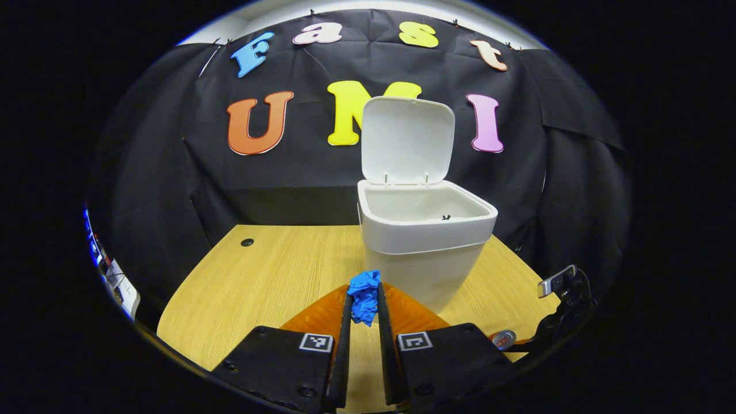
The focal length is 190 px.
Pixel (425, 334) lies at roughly 6.3 cm from the camera.
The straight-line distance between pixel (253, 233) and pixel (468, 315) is 75.2 cm.
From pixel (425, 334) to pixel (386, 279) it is 17.9 cm.
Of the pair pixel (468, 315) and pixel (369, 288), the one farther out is pixel (468, 315).
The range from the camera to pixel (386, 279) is 23.6 cm.
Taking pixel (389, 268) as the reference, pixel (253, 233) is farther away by 39.7 cm.
